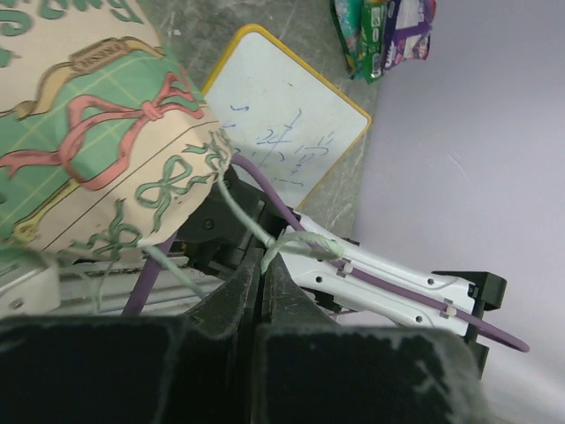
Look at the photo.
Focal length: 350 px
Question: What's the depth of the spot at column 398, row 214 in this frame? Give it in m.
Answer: I'd say 0.876 m.

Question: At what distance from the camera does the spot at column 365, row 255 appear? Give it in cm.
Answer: Roughly 29.8 cm.

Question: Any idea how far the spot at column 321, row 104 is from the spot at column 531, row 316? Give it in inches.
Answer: Just about 25.0 in.

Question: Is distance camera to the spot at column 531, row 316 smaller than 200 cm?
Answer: Yes.

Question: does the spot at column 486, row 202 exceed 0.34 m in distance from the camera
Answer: Yes.

